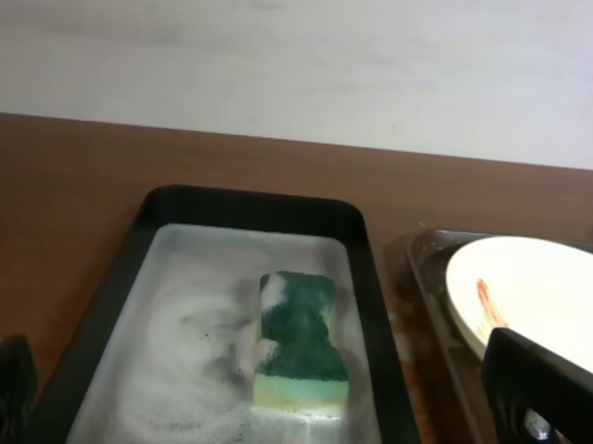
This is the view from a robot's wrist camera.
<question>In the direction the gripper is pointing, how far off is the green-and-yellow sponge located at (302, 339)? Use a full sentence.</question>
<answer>In the gripper's forward direction, the gap from the tips to the green-and-yellow sponge located at (302, 339) measures 5 inches.</answer>
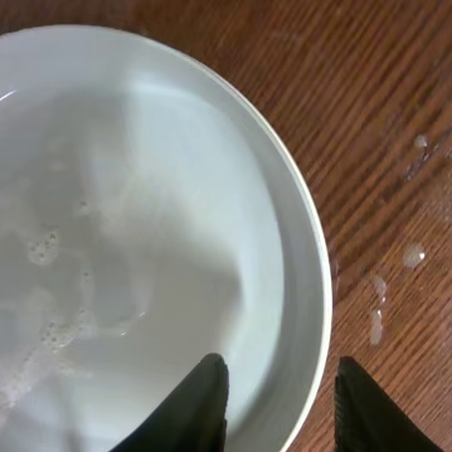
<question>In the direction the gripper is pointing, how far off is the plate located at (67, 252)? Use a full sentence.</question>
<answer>In the gripper's forward direction, the gap from the tips to the plate located at (67, 252) measures 3 inches.</answer>
